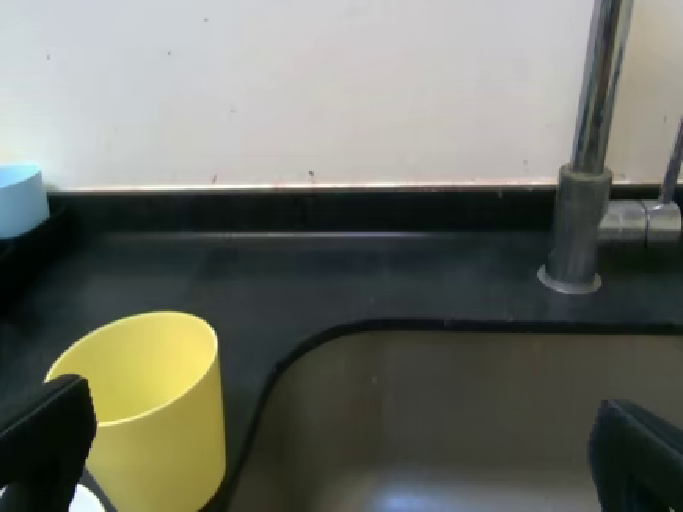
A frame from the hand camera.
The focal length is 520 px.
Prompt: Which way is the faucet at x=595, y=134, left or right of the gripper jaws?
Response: right

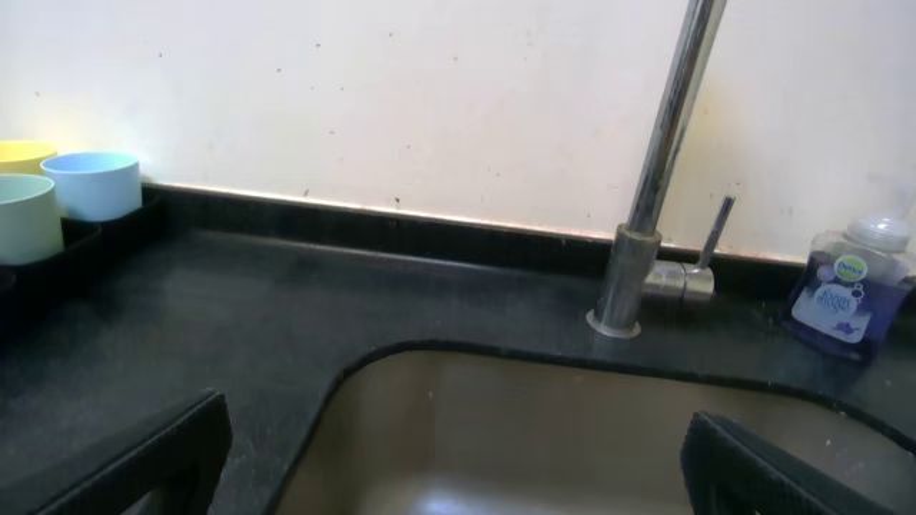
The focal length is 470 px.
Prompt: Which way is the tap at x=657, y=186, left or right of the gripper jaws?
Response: right

